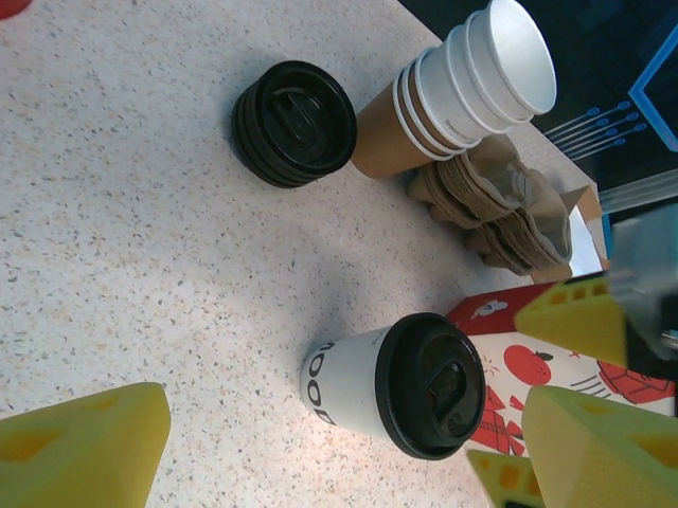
Which sits closer to the camera, point (58, 310) or point (478, 292), in this frame?
point (58, 310)
is point (581, 380) nearer to camera compared to point (50, 220)
nope
Work out how far point (545, 181) is from the camera's viewpoint. In centimeters, please. Leave out the unit.
48.5
How distant is point (58, 310) from point (478, 292) (centimeters)? Leave out the unit.
42.9
How far off is point (306, 475) from whoever took this picture (centimeters)? Leave out the unit.
30.9
Estimate the distance between the camera and point (273, 85). In centimeters, please. Leave out the unit.
30.5
